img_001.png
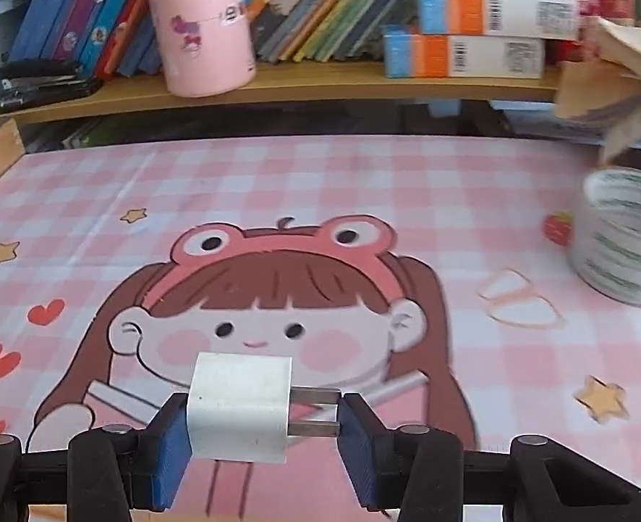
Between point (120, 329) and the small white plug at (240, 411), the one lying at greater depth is point (120, 329).
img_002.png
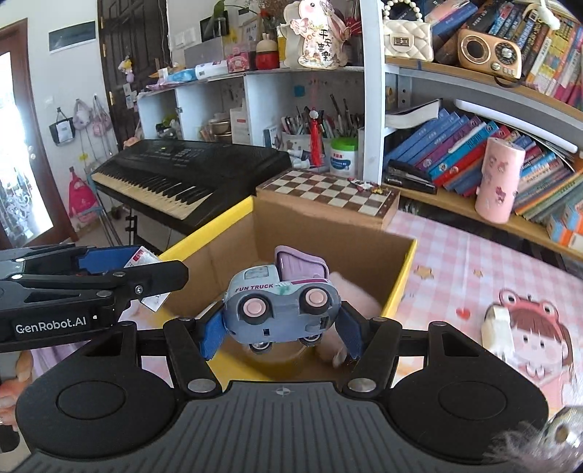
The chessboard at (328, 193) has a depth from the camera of 54.9 cm.
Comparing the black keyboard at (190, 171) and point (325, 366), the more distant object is the black keyboard at (190, 171).
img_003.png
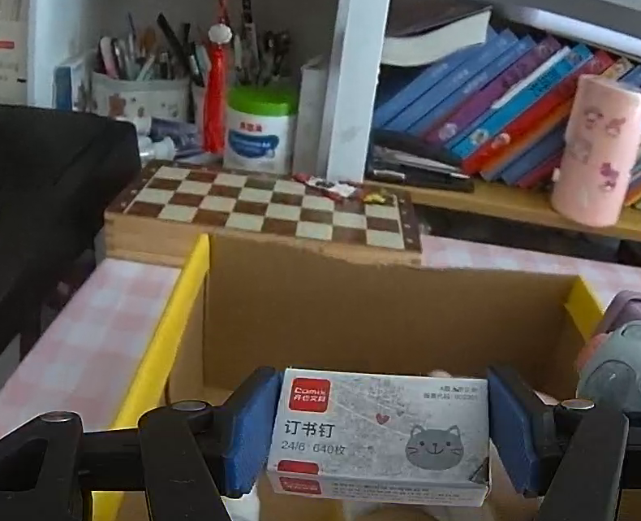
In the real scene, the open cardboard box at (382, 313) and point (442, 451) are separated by 24.3 cm, point to point.
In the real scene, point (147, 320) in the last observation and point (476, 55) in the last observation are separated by 47.2 cm, point to point.
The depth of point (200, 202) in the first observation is 39.0 cm.
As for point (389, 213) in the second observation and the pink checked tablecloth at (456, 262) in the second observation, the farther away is point (389, 213) in the second observation.
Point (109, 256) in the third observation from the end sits 34.4 cm from the camera.
